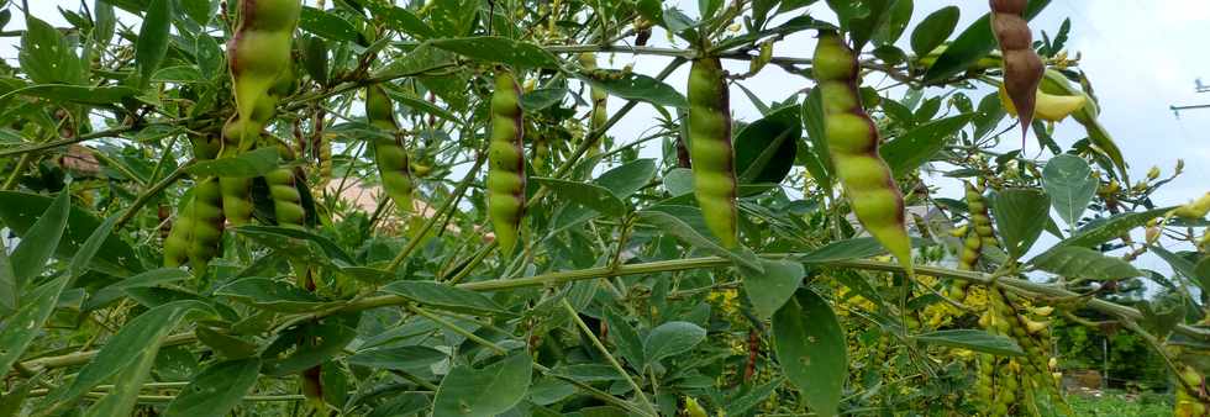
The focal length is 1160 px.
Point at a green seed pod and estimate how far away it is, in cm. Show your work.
Location: (858, 149)
Edges: (821, 31), (910, 273)
Span in pixels = sqrt((910 - 821)^2 + (273 - 31)^2) = 258 px
Actual span: about 7.4 cm
Distance from the camera = focal length * actual span / span in pixels = 1160 * 7.4 / 258 = 33.3 cm
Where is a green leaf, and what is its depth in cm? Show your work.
Location: (499, 51)
Edges: (429, 41), (558, 61)
Span in pixels = sqrt((558 - 429)^2 + (61 - 41)^2) = 131 px
Actual span: about 4.0 cm
Distance from the camera = focal length * actual span / span in pixels = 1160 * 4.0 / 131 = 35.4 cm
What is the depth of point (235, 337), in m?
0.413
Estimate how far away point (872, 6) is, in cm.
32.6
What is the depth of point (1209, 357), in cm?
48.7
